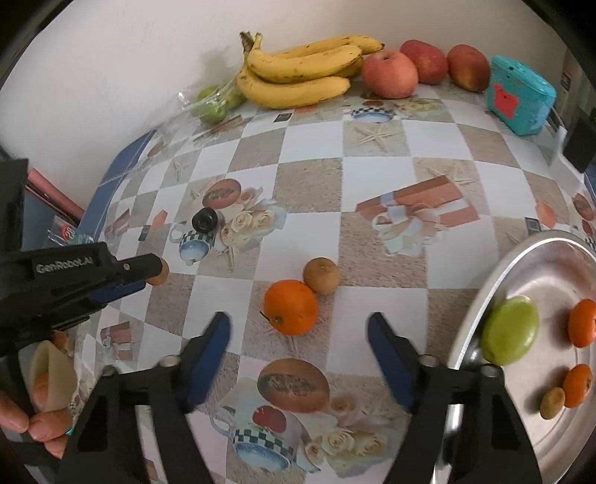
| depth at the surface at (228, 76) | 331 millimeters |
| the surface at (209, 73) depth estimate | 331 millimeters |
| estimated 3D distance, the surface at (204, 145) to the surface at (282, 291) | 275 millimeters |
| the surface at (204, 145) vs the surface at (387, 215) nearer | The surface at (387, 215) |
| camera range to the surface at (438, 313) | 131 millimeters |
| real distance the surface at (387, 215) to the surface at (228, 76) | 413 millimeters |
